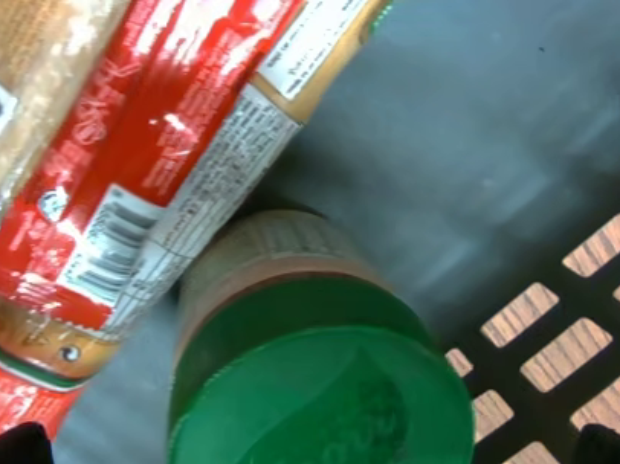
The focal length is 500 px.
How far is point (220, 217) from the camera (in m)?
0.14
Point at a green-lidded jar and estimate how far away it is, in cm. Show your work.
Pixel: (322, 417)
Edge pixels: (174, 380), (458, 380)
Size in the image = 458 - 174 = 284 px
Physical size ≈ 5.9 cm
Depth = focal length * physical size / size in the image = 500 * 5.9 / 284 = 10.4 cm
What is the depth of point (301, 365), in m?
0.10
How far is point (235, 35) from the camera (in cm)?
11.2
